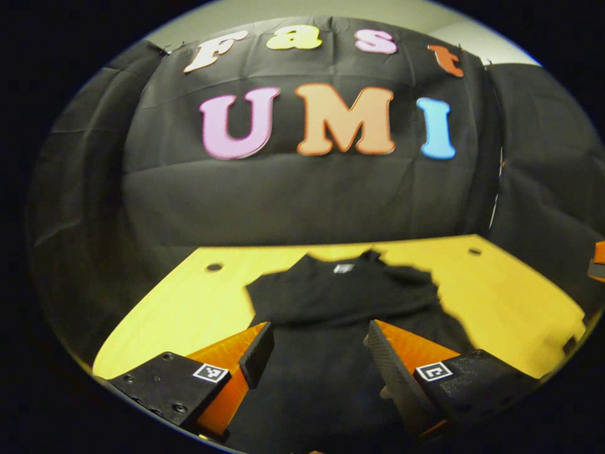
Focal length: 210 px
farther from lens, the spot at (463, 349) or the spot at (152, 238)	The spot at (152, 238)
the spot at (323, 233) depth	68 centimetres
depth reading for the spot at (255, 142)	60 centimetres
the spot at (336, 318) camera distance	27 centimetres
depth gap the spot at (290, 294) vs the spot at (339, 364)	16 centimetres
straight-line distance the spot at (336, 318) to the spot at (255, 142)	62 centimetres
